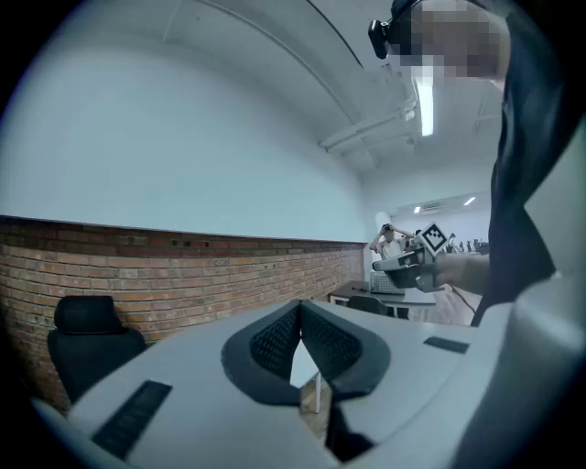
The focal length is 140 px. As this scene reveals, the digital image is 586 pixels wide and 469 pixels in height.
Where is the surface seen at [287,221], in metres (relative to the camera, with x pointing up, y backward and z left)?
(0.103, -1.144, 0.049)

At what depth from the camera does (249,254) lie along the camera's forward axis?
1.004 metres

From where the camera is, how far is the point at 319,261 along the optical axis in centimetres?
162.9

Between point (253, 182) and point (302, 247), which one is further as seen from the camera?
point (302, 247)

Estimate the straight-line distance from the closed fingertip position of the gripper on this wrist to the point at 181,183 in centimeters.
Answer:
83.8

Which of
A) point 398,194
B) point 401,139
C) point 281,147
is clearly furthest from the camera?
point 398,194

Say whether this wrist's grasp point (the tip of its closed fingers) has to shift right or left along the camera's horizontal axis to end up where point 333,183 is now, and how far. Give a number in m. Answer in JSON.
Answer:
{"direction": "right", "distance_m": 0.576}

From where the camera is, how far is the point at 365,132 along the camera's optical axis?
4.946 ft

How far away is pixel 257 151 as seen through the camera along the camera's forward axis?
38.96 inches

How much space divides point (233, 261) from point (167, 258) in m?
0.423

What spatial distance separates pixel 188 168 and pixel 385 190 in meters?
3.542

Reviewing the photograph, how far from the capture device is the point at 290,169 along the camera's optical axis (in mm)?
1256

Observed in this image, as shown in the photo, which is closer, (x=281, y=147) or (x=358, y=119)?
(x=281, y=147)

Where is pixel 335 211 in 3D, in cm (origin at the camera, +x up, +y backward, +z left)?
(30.6, -182.7, -56.9)

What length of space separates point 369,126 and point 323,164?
0.830 meters

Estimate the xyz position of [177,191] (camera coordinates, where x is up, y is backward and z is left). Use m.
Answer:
(0.216, -0.577, 0.604)

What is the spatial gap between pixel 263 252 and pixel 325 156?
5.544ft

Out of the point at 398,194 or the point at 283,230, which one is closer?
the point at 283,230

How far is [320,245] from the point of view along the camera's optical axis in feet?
5.565

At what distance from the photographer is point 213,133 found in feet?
2.399

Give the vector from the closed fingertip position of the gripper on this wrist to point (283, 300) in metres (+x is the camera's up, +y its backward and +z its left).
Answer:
(-0.553, -1.058, 0.101)

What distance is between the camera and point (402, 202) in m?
2.555

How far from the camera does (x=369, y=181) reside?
119.80 inches

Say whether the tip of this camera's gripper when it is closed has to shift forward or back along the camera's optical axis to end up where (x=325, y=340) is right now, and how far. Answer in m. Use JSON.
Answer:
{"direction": "back", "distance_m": 0.035}

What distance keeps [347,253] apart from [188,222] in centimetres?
225.2

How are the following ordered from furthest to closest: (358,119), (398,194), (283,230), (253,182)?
(398,194), (358,119), (283,230), (253,182)

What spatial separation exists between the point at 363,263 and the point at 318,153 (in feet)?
7.881
